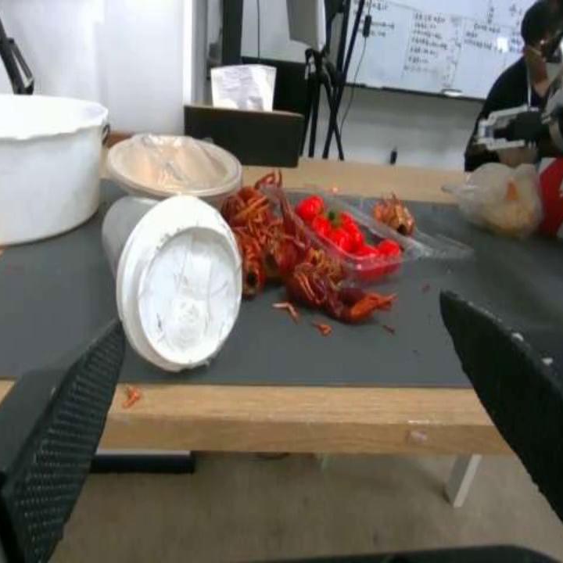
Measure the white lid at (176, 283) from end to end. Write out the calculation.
Real size: about 8.7 cm
Endpoints: (116, 283), (240, 283)
Size in pixels = 240 - 116 = 124 px
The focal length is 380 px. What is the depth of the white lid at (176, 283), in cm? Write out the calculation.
Distance from the camera = focal length * real size / size in pixels = 380 * 8.7 / 124 = 26.7 cm
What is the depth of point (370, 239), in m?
0.476
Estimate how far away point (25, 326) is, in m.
0.315
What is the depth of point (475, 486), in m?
1.218
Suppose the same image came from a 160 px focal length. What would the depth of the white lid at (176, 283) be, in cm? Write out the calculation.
Distance from the camera = focal length * real size / size in pixels = 160 * 8.7 / 124 = 11.2 cm
